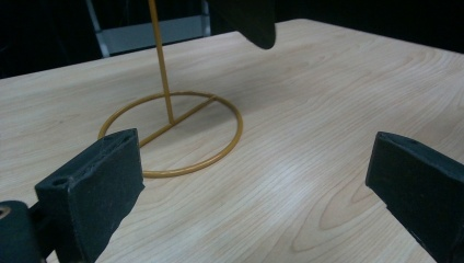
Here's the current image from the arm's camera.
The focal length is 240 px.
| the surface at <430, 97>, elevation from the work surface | 0 mm |
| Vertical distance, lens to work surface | 159 mm |
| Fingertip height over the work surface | 85 mm |
